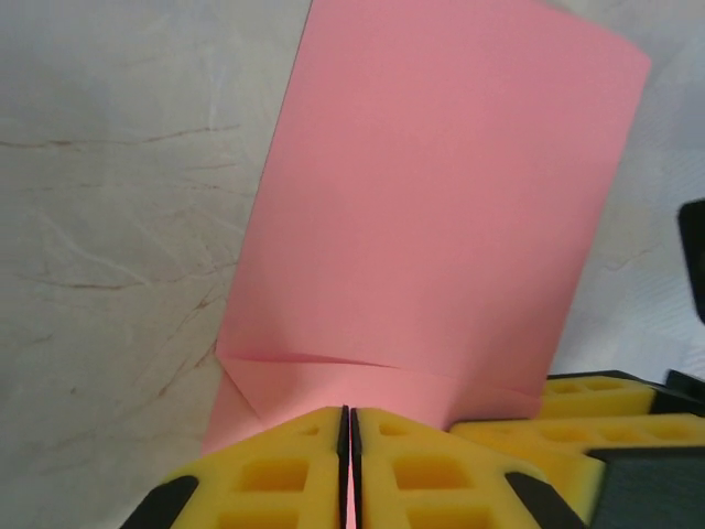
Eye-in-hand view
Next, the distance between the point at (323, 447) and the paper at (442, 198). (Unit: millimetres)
71 millimetres
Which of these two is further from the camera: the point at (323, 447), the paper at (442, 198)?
the paper at (442, 198)
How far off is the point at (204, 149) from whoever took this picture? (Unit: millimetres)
78 millimetres
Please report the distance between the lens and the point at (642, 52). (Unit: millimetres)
167 millimetres
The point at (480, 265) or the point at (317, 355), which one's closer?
the point at (317, 355)
